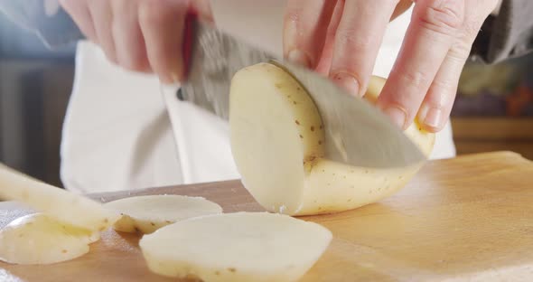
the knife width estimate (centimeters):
4.5
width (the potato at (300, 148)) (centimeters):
8.3
